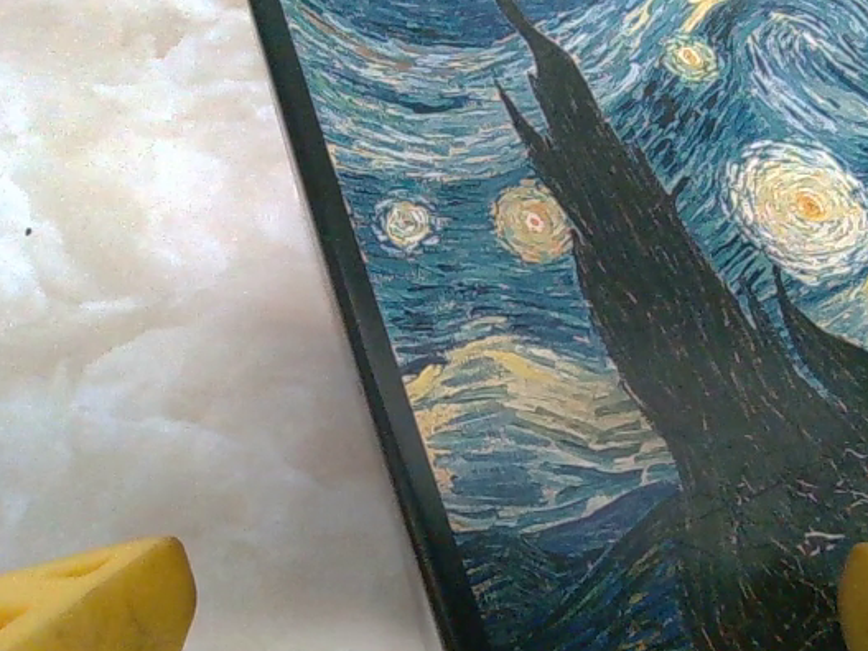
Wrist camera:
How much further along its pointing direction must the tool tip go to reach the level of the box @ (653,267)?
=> That'd be 35 millimeters.
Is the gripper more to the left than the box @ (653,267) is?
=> yep
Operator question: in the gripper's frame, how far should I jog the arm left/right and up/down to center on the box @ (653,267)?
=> The gripper should go 23 millimeters right and 34 millimeters up.
